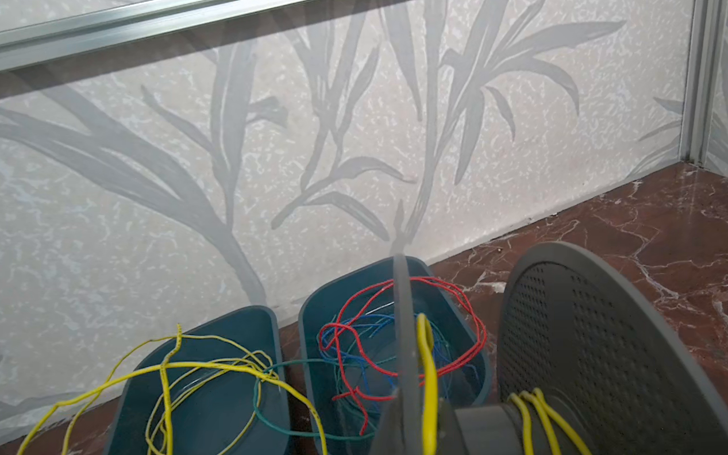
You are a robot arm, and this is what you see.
1. what depth is the spool at pixel <619, 398> at
Answer in meters.
0.103 m
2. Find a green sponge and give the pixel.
I don't see any green sponge in this image.
3. Estimate the extra distance from the camera to the surface at <90, 363> compared with the surface at <62, 172>. Answer in meters.
0.103 m
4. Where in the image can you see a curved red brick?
No curved red brick in view, so I can't say.
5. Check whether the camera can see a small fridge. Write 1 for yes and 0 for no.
0
